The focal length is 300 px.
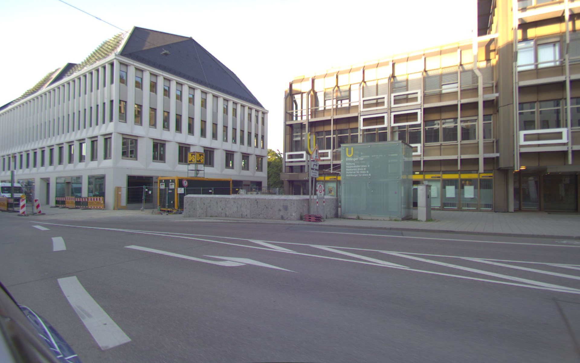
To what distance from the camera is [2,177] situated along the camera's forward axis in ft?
144

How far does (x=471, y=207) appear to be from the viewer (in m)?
23.4

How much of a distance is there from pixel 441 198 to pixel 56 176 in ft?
126

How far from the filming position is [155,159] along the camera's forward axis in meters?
34.7

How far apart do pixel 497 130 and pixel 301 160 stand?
15.5 metres

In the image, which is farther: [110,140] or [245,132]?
[245,132]

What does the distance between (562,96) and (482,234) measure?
13905mm

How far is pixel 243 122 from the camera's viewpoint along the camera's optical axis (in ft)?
131

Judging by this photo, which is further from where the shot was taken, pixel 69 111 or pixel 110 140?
pixel 69 111

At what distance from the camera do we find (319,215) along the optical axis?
1596 cm

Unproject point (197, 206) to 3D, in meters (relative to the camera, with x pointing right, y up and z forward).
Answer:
(-5.27, -1.53, 18.03)

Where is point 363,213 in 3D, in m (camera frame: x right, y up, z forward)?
(4.33, -1.77, 16.65)

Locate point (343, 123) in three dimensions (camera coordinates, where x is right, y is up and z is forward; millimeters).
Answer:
(5413, 5133, 27862)

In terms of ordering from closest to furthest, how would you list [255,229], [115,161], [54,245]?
[54,245] → [255,229] → [115,161]

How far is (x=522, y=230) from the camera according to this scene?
11.5m

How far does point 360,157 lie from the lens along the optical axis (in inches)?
665

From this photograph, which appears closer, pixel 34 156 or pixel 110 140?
pixel 110 140

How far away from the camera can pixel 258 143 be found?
4253 cm

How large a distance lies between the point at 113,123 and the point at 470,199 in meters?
29.9

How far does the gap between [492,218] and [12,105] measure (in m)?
60.3

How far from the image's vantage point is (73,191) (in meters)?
35.7

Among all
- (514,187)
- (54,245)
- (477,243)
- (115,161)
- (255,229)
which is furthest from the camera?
(115,161)

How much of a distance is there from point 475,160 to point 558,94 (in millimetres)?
6034
